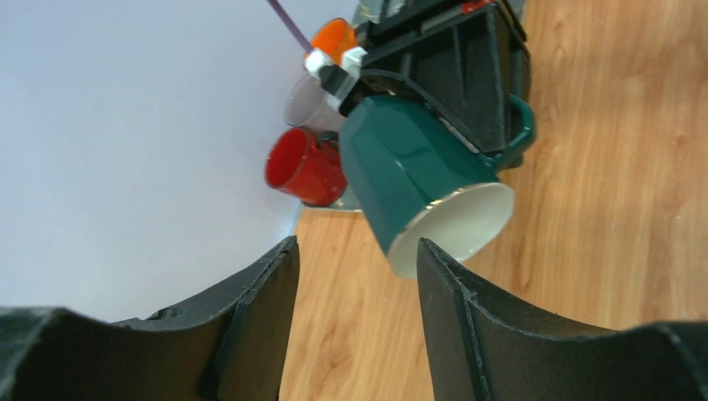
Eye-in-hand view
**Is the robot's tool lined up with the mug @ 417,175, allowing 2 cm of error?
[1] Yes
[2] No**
2

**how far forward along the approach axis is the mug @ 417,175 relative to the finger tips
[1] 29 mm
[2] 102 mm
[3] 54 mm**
3

